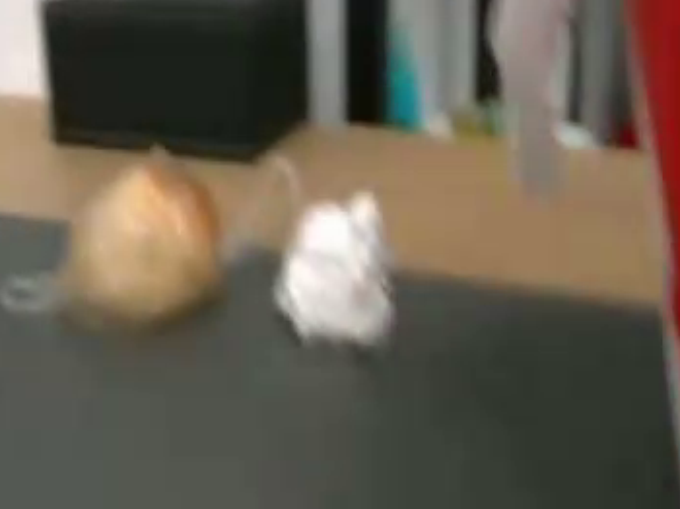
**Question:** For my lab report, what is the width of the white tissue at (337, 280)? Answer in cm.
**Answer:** 5.7 centimeters, roughly.

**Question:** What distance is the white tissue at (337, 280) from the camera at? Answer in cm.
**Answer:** 49.2 centimeters or so.

